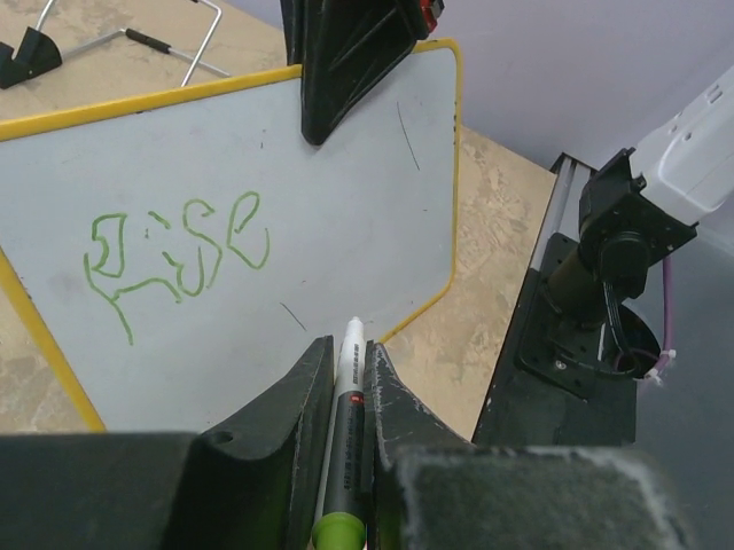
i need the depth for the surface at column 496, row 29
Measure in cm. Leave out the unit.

57.4

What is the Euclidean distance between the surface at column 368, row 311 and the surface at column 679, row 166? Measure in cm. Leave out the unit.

23.5

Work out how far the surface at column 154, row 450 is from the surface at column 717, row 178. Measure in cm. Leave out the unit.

36.5

